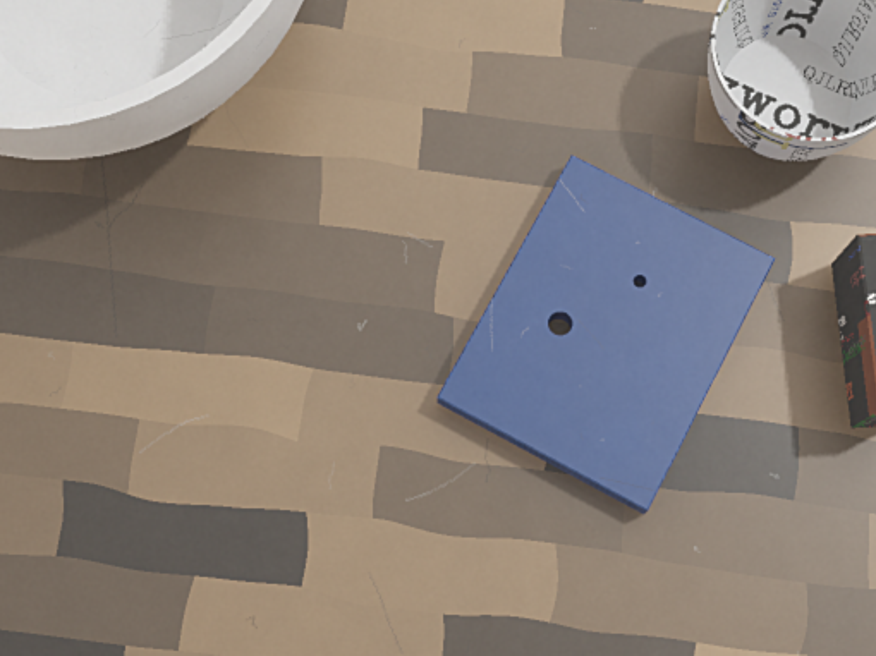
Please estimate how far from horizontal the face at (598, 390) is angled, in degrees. 0
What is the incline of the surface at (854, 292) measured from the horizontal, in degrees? 90
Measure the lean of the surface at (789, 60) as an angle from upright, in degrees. 90
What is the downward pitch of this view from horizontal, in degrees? 77
